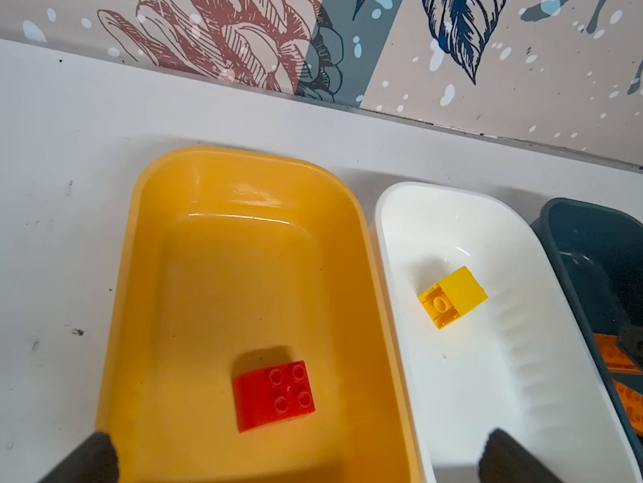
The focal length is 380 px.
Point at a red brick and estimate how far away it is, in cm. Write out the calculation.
Pixel: (273, 396)
Edges: (236, 404), (310, 387)
Size in the image = √((310 − 236)² + (404 − 387)²) = 76 px
Real size ≈ 4.9 cm
Depth = focal length × real size ÷ size in the image = 380 × 4.9 ÷ 76 = 24.5 cm
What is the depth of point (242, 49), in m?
0.42
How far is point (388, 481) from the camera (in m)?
0.21
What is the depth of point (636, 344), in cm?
25.7
